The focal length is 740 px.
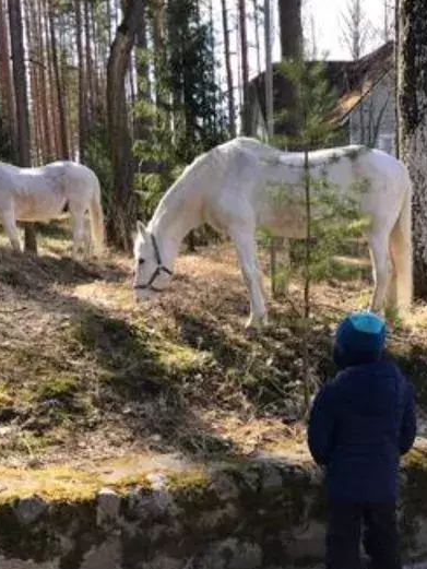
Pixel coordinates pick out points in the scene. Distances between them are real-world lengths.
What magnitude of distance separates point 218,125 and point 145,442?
722cm

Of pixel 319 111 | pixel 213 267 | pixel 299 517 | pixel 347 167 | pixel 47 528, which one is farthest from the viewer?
pixel 213 267

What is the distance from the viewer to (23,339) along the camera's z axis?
4954 millimetres

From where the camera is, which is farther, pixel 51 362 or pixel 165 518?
pixel 51 362

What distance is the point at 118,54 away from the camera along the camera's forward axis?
1013cm

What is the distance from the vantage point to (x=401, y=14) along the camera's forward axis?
6.95 metres

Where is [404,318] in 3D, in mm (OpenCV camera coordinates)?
(1531, 274, 6054)

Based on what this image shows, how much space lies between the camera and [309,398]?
478cm

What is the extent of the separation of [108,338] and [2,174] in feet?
16.0

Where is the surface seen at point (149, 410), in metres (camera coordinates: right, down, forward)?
(-0.38, 0.75, 4.39)

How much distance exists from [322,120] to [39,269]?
3878mm

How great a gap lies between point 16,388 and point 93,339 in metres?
0.87

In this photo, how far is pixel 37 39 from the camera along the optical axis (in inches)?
1112

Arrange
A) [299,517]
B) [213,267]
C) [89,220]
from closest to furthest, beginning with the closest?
[299,517], [213,267], [89,220]

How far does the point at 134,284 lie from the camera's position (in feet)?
18.4

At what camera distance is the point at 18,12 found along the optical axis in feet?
42.6

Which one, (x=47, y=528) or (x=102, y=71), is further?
(x=102, y=71)

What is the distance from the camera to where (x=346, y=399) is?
10.9ft

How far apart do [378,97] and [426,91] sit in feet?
70.5

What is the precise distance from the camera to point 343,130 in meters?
5.09

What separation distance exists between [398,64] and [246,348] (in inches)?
134

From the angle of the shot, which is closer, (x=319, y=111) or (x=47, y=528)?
(x=47, y=528)

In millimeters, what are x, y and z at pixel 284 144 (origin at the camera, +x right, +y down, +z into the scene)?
(457, -903, 4873)
